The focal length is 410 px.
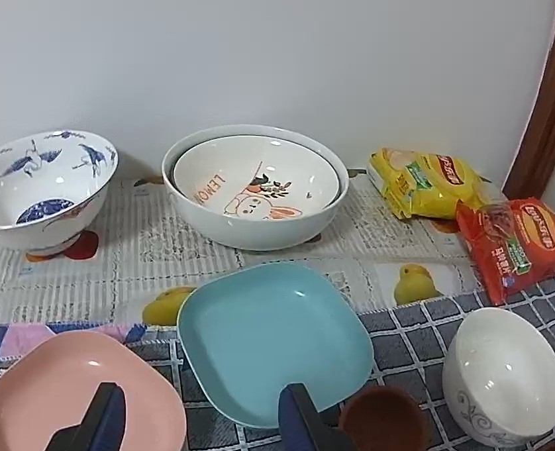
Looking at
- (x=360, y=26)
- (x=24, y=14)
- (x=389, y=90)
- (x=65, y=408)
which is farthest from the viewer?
(x=389, y=90)

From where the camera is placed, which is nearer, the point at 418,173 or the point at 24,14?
the point at 24,14

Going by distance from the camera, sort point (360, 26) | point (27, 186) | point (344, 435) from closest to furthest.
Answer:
point (344, 435) < point (27, 186) < point (360, 26)

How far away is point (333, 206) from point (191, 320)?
0.168 m

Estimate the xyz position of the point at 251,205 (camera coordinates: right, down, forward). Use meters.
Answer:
(-0.029, -0.022, 0.461)

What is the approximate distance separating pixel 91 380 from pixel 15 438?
7.8cm

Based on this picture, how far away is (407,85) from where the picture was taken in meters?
0.538

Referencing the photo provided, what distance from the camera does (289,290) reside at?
367 millimetres

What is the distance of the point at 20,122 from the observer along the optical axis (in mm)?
413

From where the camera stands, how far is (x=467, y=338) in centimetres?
31.4

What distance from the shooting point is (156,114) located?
18.52 inches

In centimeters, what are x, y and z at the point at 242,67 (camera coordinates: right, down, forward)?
(-3.6, -19.1, 46.7)

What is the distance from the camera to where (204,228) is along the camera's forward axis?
382mm

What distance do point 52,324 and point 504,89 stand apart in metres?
0.712

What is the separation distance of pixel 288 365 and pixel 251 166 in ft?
0.878

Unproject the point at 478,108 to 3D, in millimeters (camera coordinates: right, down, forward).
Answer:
(332, -198, 591)

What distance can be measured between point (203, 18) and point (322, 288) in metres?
0.318

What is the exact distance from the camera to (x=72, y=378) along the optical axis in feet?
0.877

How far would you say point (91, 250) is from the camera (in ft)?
1.305

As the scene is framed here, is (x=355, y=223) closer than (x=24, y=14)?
No

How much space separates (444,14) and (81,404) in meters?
0.615

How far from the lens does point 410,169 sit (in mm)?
496

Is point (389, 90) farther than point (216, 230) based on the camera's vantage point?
Yes
